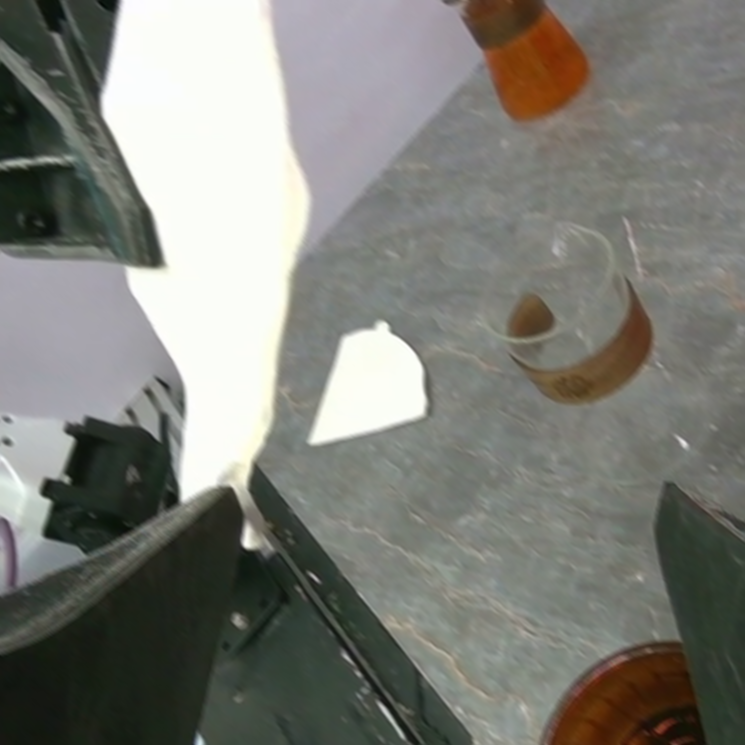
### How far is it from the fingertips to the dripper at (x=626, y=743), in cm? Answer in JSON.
{"answer_cm": 21.9}

